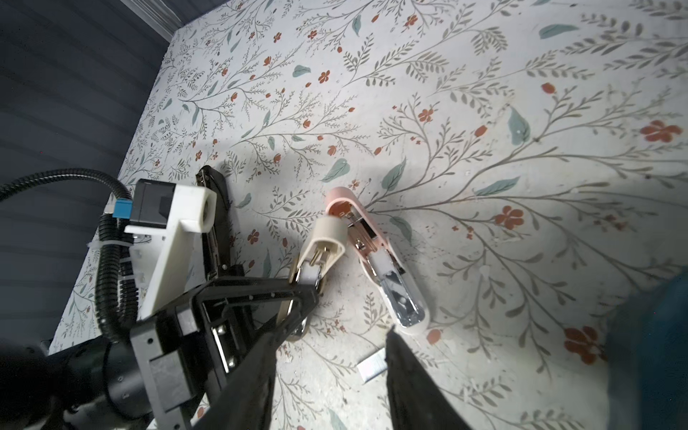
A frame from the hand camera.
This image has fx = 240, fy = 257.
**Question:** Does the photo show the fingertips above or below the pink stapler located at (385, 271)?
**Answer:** below

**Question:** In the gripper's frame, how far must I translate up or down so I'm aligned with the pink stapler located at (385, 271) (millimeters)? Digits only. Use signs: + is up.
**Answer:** -32

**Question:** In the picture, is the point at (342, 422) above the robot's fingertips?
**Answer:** no

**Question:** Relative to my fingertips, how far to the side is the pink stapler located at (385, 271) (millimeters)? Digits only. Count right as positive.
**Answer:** 42

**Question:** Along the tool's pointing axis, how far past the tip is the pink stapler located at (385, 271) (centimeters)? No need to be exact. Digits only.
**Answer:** 8

